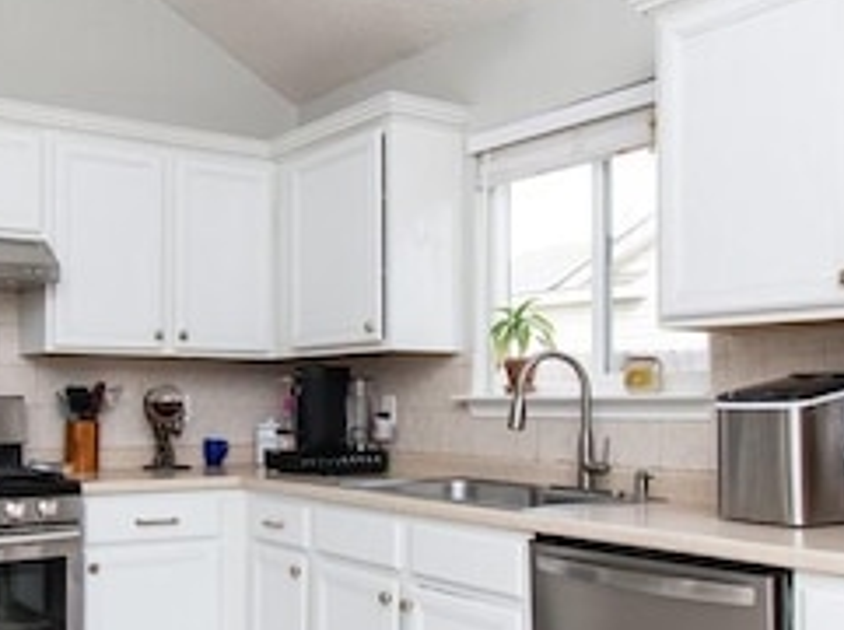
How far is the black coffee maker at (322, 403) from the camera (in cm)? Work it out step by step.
Endpoints: (322, 362), (322, 455)
Physical size ~ 34.9 cm
Size in the image = 455 - 362 = 93 px
Focal length ~ 1030 px
Distance from the camera = focal length * physical size / size in the image = 1030 * 34.9 / 93 = 386.5 cm
